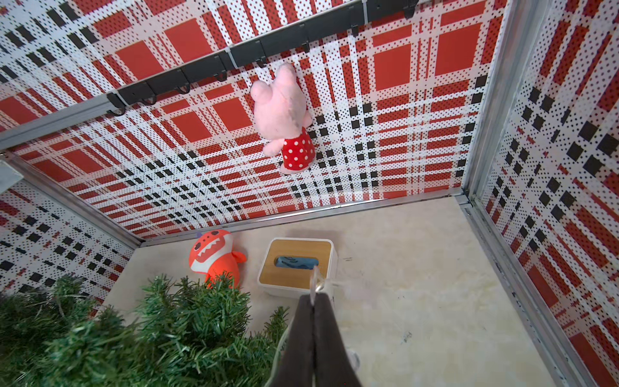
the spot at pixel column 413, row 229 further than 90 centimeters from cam no
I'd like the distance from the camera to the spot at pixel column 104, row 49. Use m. about 0.417 meters
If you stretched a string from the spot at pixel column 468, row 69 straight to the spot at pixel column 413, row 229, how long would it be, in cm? about 34.9 centimeters
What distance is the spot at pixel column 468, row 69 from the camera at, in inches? about 16.8 inches
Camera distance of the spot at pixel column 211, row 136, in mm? about 560 millimeters
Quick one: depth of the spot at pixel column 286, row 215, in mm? about 755 millimeters
